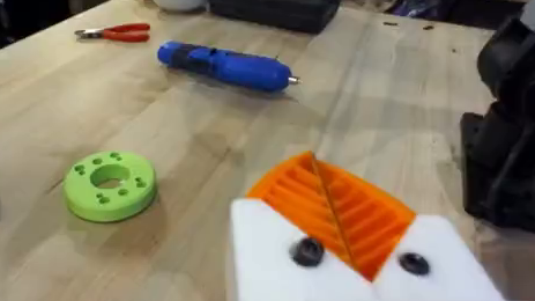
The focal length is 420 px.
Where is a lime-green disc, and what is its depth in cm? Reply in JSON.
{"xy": [111, 178], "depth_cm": 43.2}
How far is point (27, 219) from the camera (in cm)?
39.2
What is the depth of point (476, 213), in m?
0.403
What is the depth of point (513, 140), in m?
0.410
